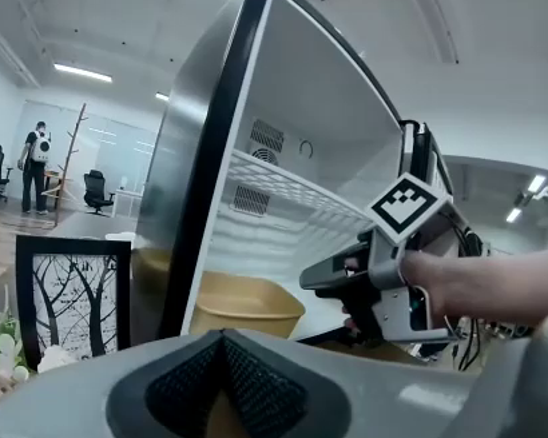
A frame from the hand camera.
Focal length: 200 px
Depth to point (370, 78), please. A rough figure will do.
approximately 297 millimetres

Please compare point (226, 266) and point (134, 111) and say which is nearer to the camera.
point (226, 266)

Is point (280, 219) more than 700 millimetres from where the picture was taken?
no

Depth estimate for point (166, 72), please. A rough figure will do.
approximately 3597 millimetres

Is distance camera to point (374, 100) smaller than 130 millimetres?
no

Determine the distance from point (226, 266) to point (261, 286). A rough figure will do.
approximately 122 millimetres

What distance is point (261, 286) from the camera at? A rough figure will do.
approximately 336 millimetres

